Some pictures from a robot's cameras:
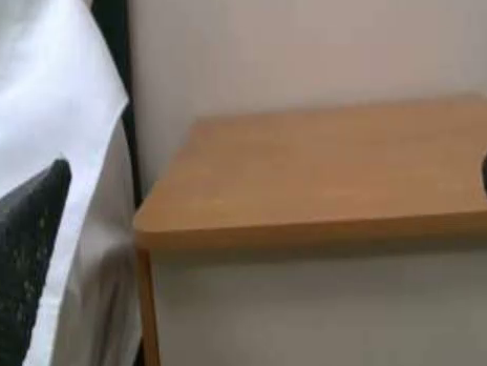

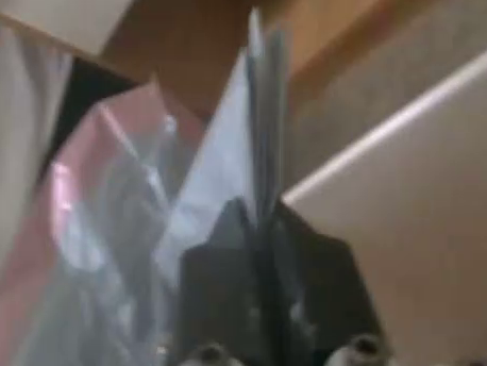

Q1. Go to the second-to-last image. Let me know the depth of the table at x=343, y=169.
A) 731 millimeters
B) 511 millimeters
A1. B)

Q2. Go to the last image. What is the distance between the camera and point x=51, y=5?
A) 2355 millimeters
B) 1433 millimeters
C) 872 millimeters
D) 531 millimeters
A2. D)

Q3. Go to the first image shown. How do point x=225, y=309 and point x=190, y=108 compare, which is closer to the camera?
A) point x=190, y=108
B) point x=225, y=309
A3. B)

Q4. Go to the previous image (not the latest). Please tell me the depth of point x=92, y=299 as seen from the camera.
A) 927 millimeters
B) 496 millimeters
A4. B)

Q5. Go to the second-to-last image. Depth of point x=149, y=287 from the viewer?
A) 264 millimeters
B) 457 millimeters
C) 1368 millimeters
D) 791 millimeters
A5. B)

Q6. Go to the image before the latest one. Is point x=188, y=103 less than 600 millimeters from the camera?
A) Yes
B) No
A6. B)

